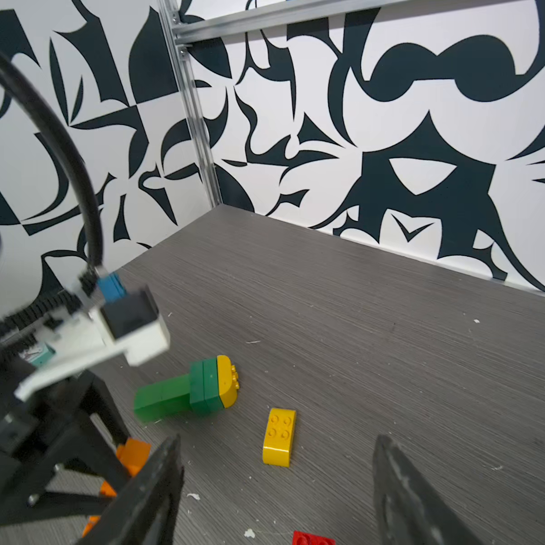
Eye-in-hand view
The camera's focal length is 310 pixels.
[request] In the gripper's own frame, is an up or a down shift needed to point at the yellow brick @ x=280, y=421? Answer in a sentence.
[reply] For pointing at the yellow brick @ x=280, y=421, the required vertical shift in the end effector's frame is down.
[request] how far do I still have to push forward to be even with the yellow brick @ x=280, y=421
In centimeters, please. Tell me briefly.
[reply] 19.5 cm forward.
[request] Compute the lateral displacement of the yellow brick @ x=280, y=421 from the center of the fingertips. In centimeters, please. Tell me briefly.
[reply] For the yellow brick @ x=280, y=421: 0.4 cm to the left.
